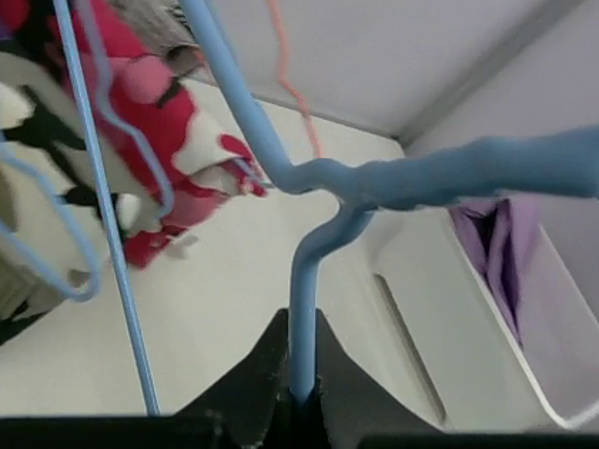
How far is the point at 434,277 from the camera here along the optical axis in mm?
746

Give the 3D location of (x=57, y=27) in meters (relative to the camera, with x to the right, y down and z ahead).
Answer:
(-0.169, -0.137, 0.392)

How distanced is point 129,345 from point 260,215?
280 mm

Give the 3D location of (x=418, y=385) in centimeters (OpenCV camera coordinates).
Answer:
(16.7, 22.7, 77.3)

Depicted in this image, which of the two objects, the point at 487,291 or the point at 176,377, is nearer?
the point at 176,377

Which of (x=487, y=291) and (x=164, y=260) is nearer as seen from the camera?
(x=164, y=260)

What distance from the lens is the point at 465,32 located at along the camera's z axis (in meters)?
0.958

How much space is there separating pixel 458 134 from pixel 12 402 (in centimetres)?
90.5

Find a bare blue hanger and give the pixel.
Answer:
(461, 171)

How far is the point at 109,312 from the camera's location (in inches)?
21.65

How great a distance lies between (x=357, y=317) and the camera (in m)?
0.773

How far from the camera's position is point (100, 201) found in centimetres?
33.2

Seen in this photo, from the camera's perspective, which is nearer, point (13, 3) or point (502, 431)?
point (13, 3)

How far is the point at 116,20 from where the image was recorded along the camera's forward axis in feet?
1.317

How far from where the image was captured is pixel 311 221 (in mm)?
824

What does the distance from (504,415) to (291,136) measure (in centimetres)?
51.9

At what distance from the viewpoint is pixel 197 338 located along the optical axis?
0.597 metres

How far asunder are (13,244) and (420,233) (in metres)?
0.541
